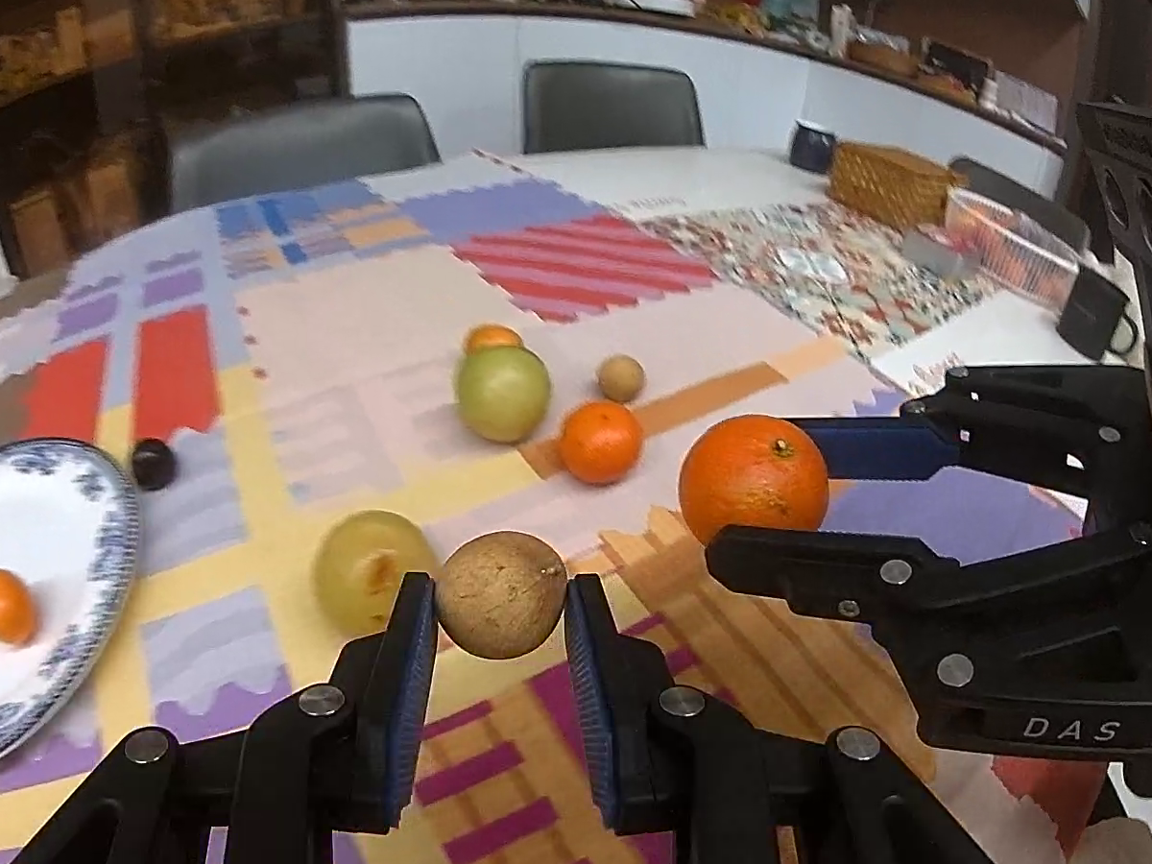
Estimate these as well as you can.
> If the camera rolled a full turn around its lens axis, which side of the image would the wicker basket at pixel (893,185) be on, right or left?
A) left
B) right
B
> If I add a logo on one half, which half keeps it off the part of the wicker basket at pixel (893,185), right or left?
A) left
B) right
A
